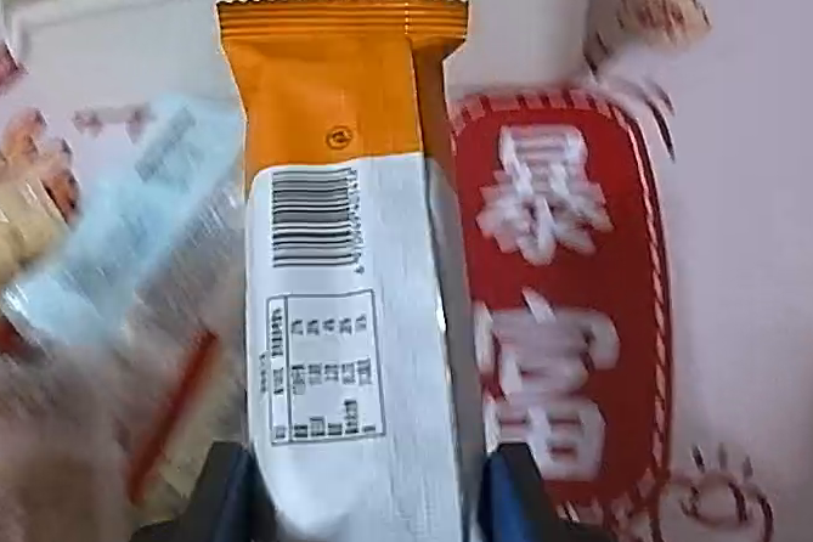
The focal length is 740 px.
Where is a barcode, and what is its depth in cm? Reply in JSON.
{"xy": [315, 207], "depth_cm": 13.0}
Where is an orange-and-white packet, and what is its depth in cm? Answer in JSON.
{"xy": [355, 272], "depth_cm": 12.5}
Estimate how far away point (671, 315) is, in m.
0.259
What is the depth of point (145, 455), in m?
0.247
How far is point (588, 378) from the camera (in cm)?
25.2
